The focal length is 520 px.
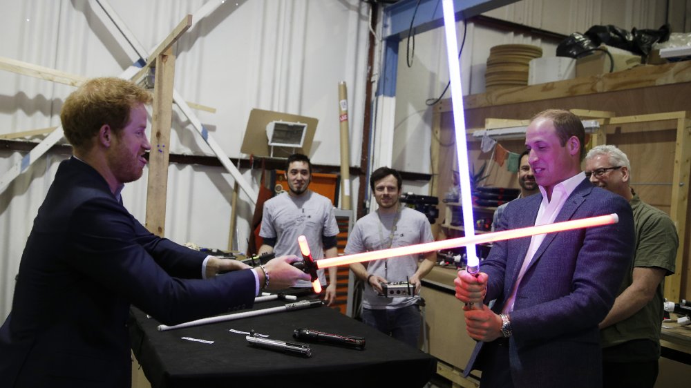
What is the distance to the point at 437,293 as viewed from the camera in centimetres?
483

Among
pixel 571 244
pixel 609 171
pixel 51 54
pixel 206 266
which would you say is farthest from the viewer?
pixel 51 54

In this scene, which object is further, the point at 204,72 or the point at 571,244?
the point at 204,72

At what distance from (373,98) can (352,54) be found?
1.77 feet

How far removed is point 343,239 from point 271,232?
3.95 feet

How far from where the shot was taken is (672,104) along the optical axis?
4.39 m

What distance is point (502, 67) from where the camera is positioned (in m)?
6.03

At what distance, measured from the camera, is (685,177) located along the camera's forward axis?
4094 mm

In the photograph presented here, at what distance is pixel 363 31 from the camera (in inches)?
234

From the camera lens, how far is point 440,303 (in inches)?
188

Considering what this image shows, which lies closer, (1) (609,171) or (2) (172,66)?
(1) (609,171)

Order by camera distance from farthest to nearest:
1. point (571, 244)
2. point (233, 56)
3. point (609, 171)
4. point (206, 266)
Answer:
point (233, 56) > point (609, 171) > point (206, 266) > point (571, 244)

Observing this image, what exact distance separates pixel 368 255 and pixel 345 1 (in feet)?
16.5

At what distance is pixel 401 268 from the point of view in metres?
3.82

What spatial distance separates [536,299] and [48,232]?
1512 mm

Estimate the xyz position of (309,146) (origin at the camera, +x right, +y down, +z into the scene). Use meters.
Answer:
(-0.38, -0.50, 5.52)

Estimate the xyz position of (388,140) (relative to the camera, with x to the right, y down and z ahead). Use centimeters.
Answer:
(49, -61, 591)

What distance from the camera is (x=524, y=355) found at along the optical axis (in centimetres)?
171

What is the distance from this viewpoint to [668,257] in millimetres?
2340

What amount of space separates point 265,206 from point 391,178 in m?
1.11

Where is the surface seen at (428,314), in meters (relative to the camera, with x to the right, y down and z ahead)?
(0.78, 1.13, 4.91)

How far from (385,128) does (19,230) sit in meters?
3.68

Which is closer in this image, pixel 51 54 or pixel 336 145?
pixel 51 54
